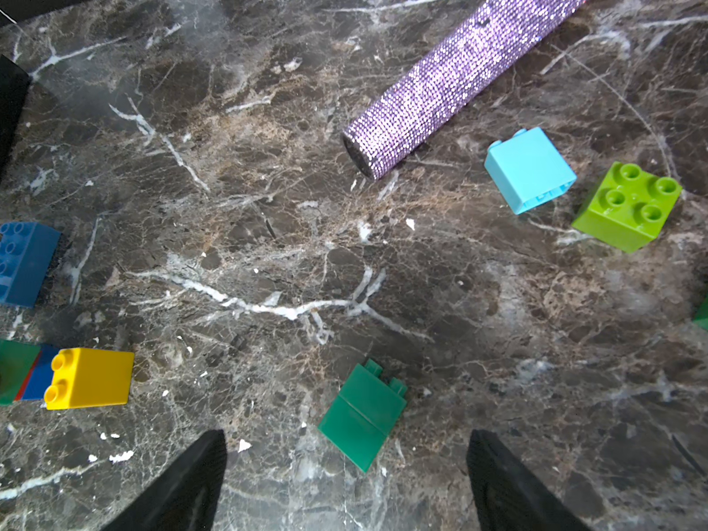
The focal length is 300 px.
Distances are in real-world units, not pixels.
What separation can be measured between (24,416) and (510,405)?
32.9 cm

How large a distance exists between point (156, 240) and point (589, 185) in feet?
1.000

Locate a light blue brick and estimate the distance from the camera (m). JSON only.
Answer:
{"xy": [529, 167], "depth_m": 0.179}

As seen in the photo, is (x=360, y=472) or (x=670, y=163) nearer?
(x=360, y=472)

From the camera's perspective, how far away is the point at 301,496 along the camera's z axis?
0.161 m

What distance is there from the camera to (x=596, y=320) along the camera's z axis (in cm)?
16.4

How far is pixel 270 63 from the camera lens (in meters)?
0.270

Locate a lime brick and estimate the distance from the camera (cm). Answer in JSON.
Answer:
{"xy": [627, 206], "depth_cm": 16.0}

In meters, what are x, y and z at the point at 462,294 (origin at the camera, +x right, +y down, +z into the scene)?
(0.064, 0.017, 0.180)

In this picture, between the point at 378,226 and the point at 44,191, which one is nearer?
the point at 378,226

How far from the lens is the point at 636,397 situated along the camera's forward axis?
0.150 m

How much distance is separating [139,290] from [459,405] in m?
0.235

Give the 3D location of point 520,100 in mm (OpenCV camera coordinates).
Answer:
(115, -106, 212)

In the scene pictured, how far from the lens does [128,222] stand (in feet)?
0.800

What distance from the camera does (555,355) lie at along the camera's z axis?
0.162 meters

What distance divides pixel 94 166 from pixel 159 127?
0.072 m

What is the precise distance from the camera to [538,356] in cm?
16.3

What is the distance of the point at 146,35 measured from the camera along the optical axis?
318 mm

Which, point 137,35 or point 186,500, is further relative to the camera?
point 137,35
